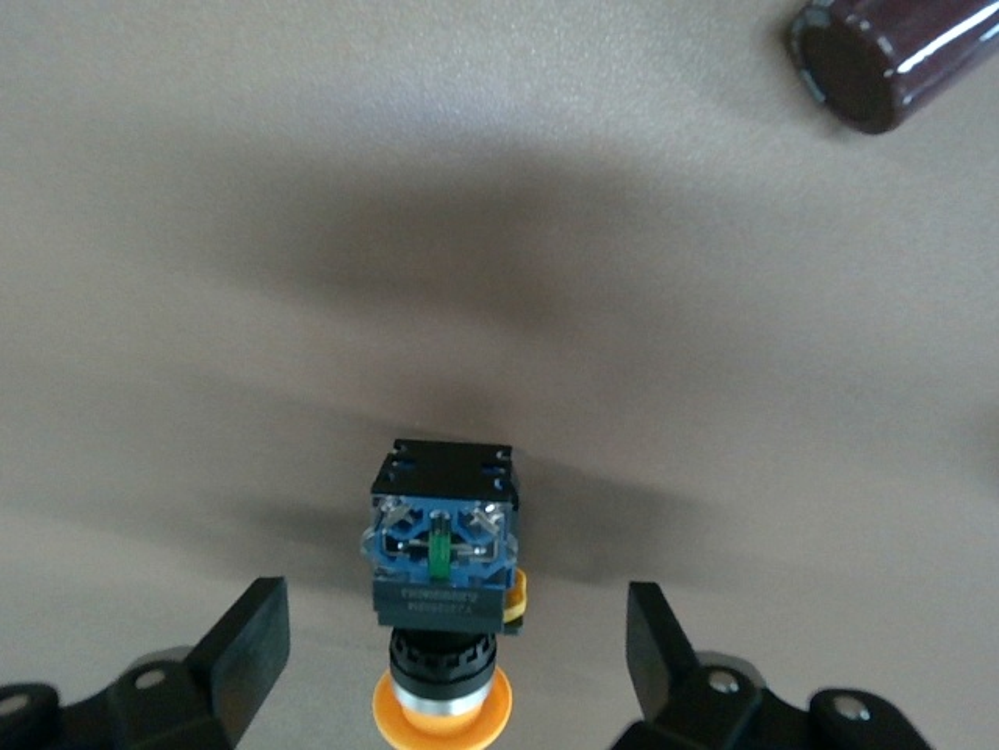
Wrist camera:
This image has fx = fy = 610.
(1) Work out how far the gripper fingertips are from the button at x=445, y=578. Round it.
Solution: around 2 centimetres
